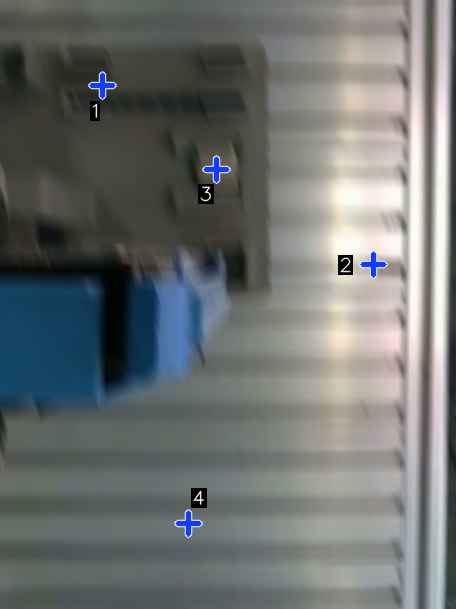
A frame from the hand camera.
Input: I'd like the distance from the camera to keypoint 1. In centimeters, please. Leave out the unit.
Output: 52.2
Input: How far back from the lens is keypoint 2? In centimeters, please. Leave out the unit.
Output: 53.6
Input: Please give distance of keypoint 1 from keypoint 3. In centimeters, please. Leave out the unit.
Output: 11.4
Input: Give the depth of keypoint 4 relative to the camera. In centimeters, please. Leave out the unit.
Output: 56.1
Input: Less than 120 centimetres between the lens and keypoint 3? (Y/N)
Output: Y
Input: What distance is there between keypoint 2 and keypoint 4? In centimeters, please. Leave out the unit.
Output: 26.7
